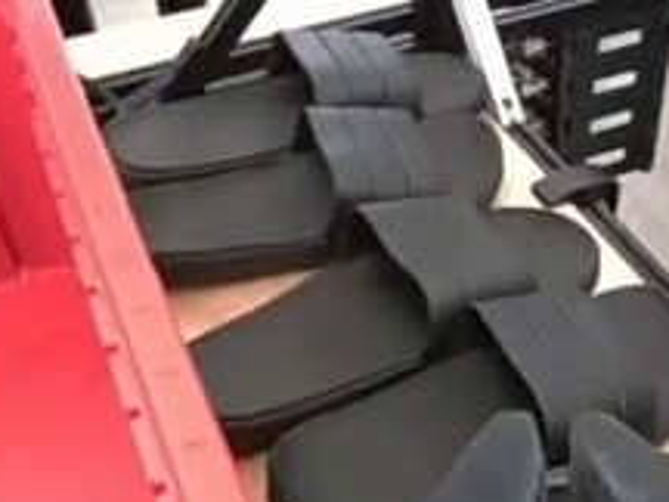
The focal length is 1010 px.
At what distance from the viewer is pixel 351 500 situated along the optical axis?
49.8cm

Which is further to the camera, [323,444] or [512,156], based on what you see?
[512,156]

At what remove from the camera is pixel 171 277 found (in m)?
0.665

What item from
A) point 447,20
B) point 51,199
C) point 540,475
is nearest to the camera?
point 540,475

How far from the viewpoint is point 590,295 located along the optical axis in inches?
22.26

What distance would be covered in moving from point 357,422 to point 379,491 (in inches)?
1.77

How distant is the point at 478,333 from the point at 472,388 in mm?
35

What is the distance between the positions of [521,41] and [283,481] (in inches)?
21.24

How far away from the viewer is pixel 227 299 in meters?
0.659

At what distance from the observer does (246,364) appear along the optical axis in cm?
58.1

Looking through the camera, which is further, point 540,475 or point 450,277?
point 450,277

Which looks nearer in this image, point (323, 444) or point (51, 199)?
point (323, 444)

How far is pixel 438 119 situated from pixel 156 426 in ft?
1.534

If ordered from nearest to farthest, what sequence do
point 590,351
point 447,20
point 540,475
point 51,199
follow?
point 540,475
point 590,351
point 51,199
point 447,20

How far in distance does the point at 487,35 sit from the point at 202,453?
0.571 m

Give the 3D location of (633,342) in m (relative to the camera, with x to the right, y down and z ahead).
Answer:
(0.170, 0.052, 0.553)

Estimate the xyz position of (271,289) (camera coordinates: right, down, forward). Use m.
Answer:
(-0.039, 0.025, 0.659)

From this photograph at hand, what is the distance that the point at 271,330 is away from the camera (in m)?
0.599

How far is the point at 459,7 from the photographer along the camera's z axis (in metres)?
0.808

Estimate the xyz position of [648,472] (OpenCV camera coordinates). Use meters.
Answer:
(0.028, 0.019, 0.085)

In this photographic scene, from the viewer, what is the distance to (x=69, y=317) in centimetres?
65.6

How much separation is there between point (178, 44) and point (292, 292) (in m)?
0.373

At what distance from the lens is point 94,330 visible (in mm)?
644
